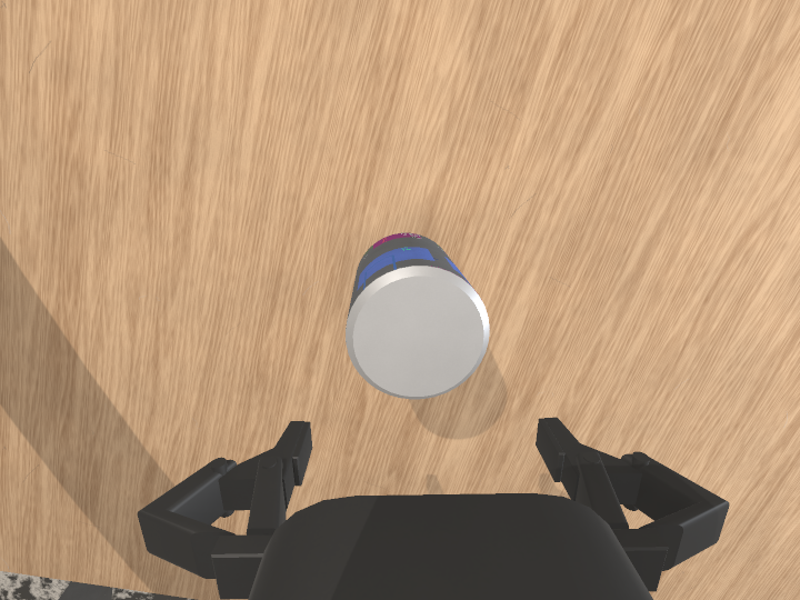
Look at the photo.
1. How should the TCP move vertically in its camera image, up or down, to point straight at the can at pixel [413, 319]?
(A) up (B) down
(A)
2. Please estimate the fingertips' distance from pixel [485, 72].
(A) 235 mm (B) 375 mm (C) 599 mm
(A)
3. Quick sanity check: is pixel [783, 129] closer than 180 mm to the end effector tips?
(A) Yes (B) No
(B)
4. How much does the wrist need to advance for the fingertips to be even with the can at pixel [413, 319]?
(A) 33 mm (B) 18 mm (C) 113 mm (D) 61 mm
(D)
5. If the end effector should aim straight at pixel [31, 543], what in-plane move is needed?
(A) right: 341 mm and down: 233 mm (B) left: 341 mm and up: 233 mm (C) right: 341 mm and up: 233 mm (D) left: 341 mm and down: 233 mm
(D)
